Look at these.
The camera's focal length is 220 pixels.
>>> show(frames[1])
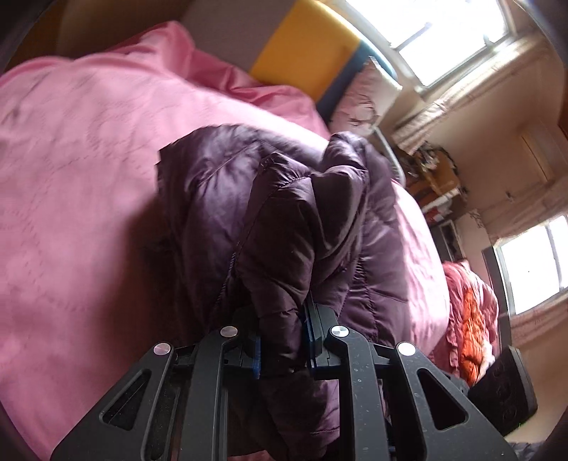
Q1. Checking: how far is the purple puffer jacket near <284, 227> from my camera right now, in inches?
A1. Approximately 3.6 inches.

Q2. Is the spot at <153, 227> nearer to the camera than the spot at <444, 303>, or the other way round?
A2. The spot at <153, 227>.

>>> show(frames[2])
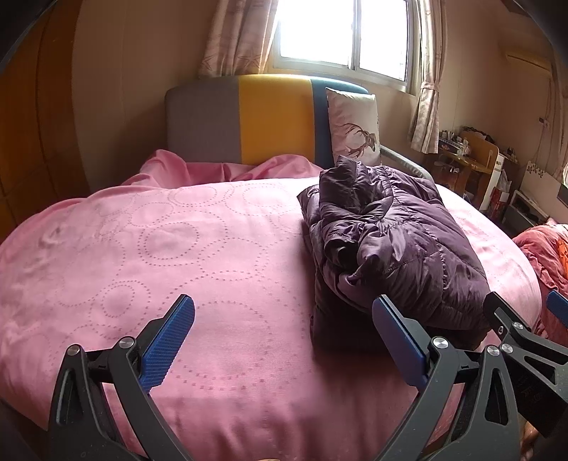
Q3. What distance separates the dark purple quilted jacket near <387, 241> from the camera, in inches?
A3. Approximately 5.1 inches.

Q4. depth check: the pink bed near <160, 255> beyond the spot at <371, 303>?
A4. Yes.

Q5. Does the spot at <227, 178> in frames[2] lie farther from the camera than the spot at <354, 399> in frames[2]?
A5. Yes.

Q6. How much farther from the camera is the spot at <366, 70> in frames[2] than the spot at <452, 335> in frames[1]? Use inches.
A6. 15.2 inches.

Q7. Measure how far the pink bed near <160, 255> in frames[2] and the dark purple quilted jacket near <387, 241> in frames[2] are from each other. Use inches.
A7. Approximately 12.2 inches.

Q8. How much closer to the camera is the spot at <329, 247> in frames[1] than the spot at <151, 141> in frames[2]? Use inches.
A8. 38.1 inches.

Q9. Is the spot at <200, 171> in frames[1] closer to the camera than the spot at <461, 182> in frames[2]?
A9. Yes.

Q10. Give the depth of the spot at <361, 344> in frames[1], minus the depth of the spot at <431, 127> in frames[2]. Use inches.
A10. -45.8 inches.

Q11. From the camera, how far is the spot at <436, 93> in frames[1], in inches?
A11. Approximately 47.2 inches.

